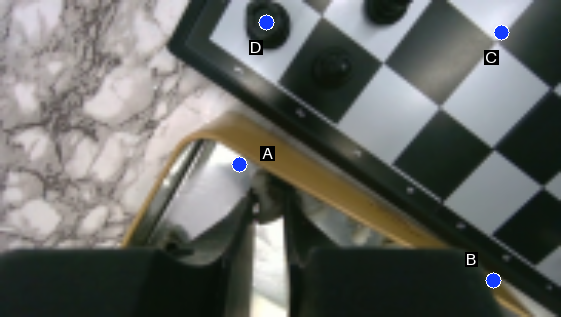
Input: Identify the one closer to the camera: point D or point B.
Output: point D
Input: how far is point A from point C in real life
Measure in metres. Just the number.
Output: 0.125
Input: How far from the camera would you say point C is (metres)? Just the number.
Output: 0.112
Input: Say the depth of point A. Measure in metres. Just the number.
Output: 0.146
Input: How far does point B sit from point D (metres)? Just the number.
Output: 0.159
